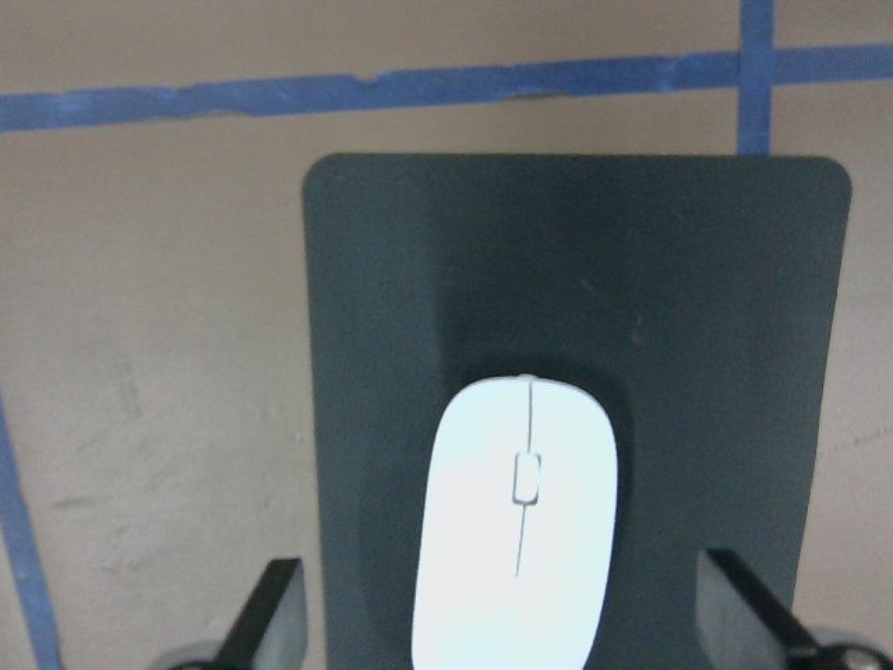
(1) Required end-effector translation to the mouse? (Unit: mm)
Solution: right 8, up 3, forward 28
